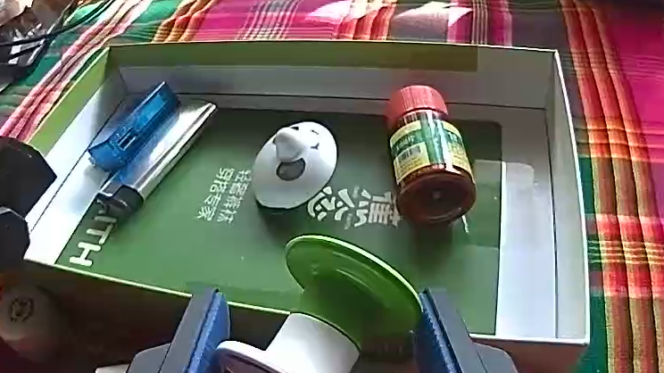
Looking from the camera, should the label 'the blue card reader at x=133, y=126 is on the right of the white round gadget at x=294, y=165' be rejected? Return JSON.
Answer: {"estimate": "yes"}
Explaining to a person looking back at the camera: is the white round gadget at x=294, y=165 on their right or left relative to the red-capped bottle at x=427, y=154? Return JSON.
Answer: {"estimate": "right"}
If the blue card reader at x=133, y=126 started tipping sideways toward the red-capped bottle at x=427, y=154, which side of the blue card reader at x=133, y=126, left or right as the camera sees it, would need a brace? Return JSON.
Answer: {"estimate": "right"}
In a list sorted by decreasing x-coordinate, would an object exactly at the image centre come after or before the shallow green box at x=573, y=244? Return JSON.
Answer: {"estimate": "after"}
